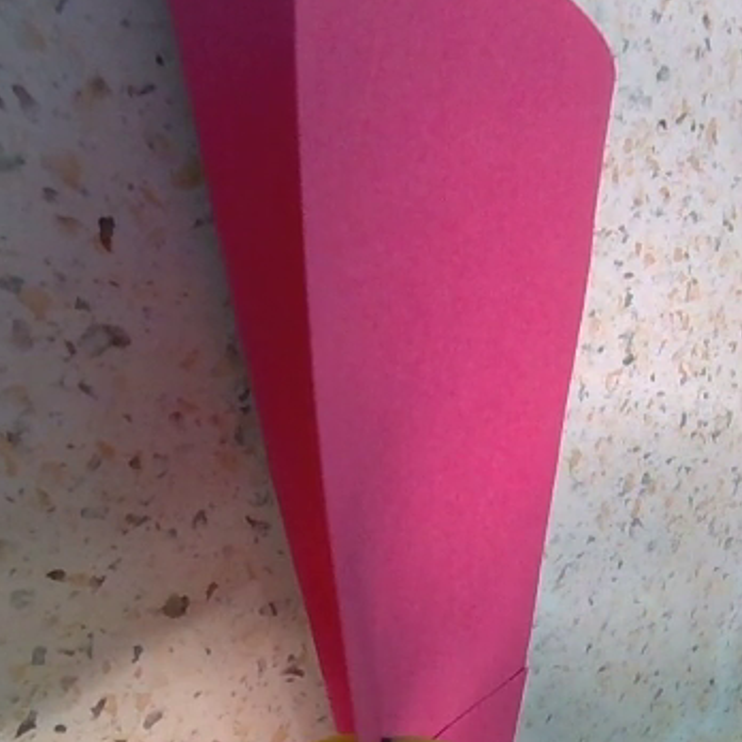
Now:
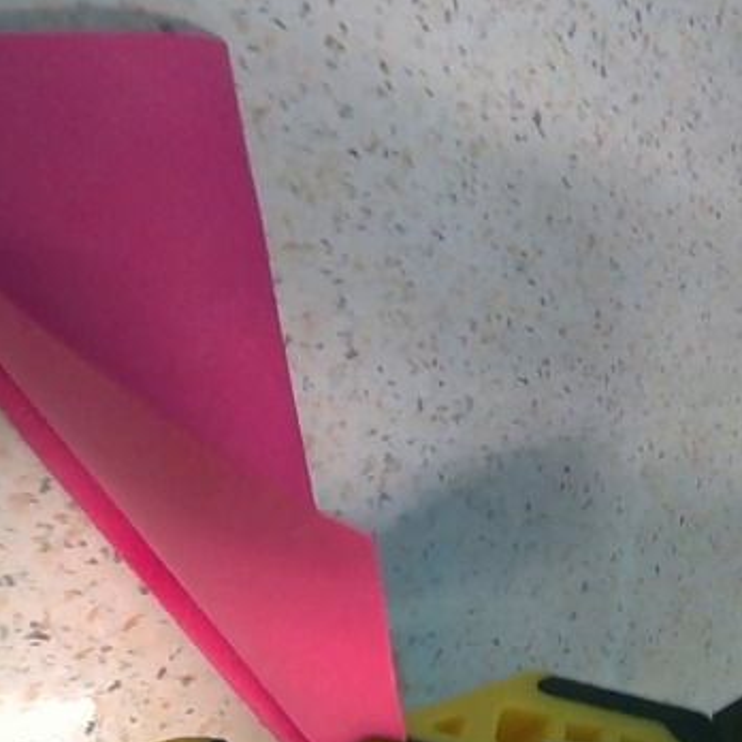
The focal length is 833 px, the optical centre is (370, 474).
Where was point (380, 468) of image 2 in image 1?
[637, 489]
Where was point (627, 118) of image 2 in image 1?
out of view
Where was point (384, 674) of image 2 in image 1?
moved
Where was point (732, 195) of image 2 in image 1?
out of view
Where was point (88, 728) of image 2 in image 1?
out of view
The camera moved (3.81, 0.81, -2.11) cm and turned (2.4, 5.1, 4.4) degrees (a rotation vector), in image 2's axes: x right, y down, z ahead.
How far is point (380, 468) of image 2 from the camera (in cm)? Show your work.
In image 1: (637, 489)
Lens distortion: small
Without the rotation = (637, 489) rotated by (-2.4, -5.1, -4.4) degrees = (559, 506)
Disparity in x = 559 - 380 = 179 px
Pixels from centre = 559 - 370 = 189 px
Depth = (focal length * move right - pixels from centre * move ahead) / disparity = (833 * 3.81 - 189 * (-2.11)) / 179 = (3173.73 - (-398.79)) / 179 = 3572.52 / 179 = 20.0 cm
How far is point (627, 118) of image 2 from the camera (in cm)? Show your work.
In image 1: out of view, so can't triangulate
Depth by eye: about 24.7 cm
